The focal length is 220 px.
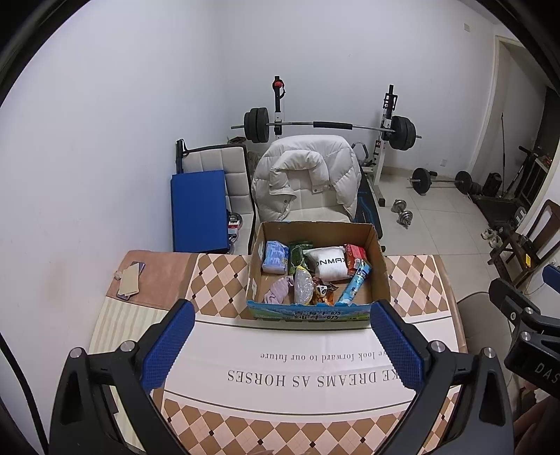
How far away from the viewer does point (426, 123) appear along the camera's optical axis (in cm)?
168.4

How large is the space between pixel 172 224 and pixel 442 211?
7.691 feet

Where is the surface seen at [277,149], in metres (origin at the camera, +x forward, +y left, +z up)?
(0.993, 0.010, 0.378)

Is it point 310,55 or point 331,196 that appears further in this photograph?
point 310,55

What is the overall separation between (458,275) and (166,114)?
2226 mm

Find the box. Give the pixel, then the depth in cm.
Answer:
(317, 311), 44.8 cm

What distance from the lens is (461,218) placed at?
1.675m

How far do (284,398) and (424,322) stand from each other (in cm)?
42.0

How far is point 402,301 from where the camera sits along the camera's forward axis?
20.16 inches

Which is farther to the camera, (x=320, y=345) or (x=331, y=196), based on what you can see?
(x=331, y=196)

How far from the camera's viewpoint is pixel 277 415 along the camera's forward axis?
34.0 cm

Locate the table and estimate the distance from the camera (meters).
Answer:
[413,283], 0.545 meters

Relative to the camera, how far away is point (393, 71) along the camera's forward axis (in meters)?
1.387

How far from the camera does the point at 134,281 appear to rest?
59.1 centimetres

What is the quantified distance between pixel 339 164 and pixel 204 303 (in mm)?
887

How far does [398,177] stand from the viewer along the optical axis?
2166mm

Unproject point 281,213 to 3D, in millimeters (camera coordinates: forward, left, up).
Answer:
(1163, -6, 75)

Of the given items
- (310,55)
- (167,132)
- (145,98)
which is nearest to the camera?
(145,98)

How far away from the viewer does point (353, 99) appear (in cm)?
166.2
